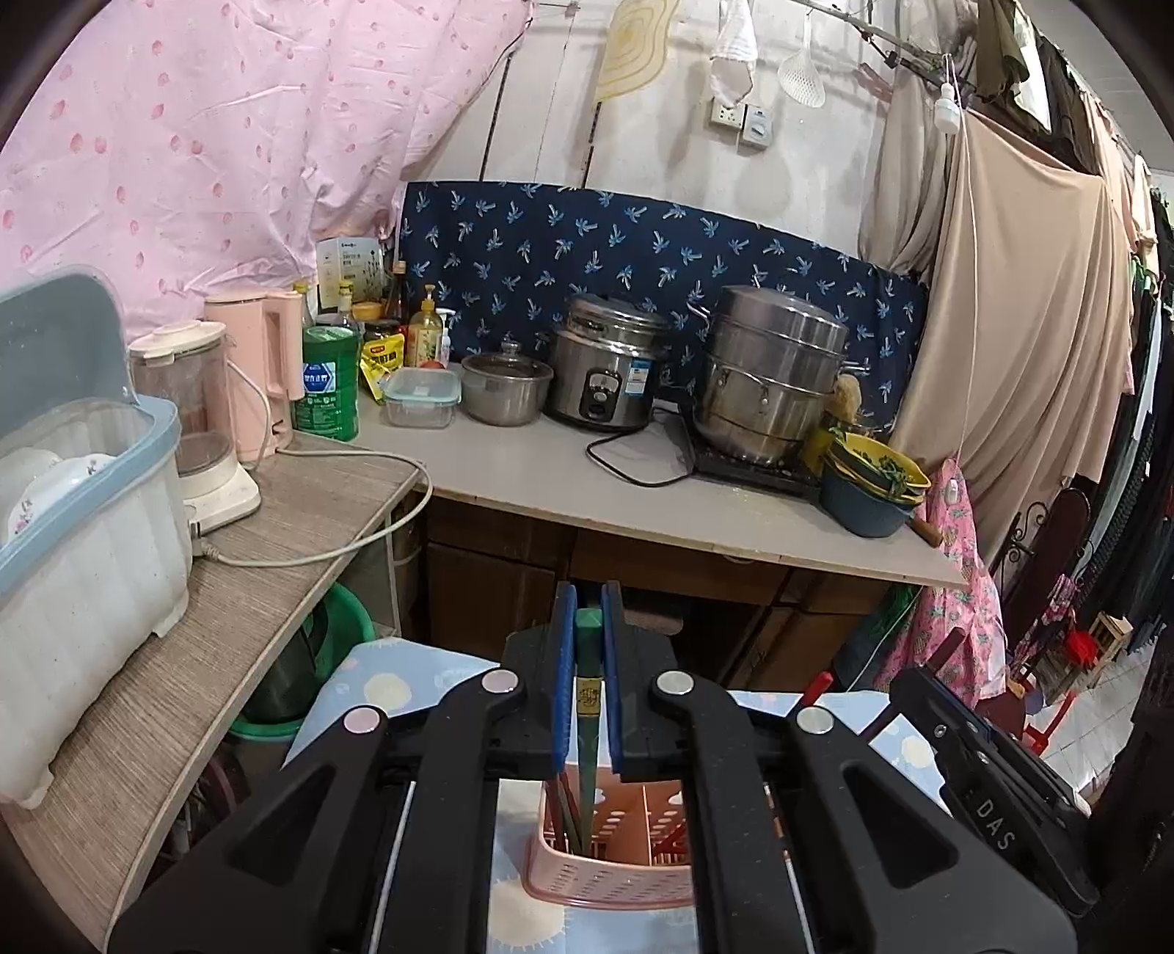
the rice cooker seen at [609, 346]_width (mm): 226
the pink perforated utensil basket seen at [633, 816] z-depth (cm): 23
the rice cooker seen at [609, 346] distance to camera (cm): 85
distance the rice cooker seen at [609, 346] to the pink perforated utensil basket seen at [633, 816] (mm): 783
